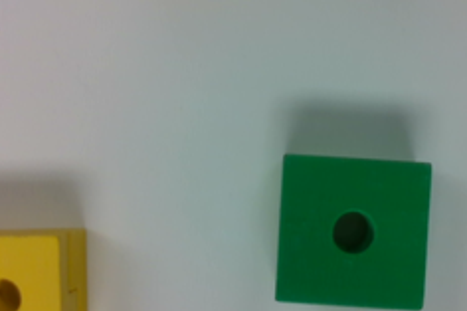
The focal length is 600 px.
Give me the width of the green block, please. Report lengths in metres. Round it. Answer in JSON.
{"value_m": 0.06}
